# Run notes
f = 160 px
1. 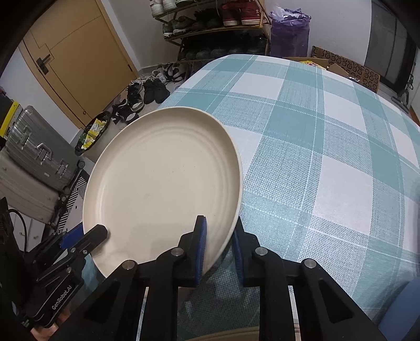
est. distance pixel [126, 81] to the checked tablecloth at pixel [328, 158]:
203 centimeters
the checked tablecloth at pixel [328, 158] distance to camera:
15 centimeters
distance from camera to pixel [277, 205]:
14 centimeters
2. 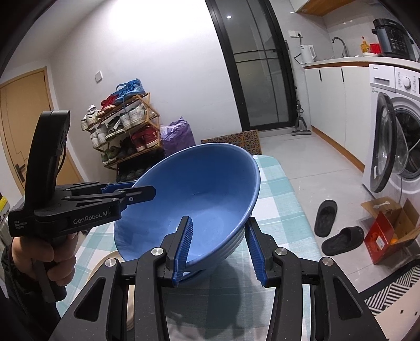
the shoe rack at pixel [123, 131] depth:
106 centimeters
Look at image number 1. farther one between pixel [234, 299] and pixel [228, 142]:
Pixel [228, 142]
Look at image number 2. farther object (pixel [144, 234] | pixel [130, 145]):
Pixel [130, 145]
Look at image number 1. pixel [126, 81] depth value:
137 centimeters
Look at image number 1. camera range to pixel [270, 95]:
21 centimeters
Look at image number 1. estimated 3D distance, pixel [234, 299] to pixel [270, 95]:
26 centimeters
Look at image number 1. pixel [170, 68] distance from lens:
107 centimeters
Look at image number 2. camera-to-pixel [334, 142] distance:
129 centimeters
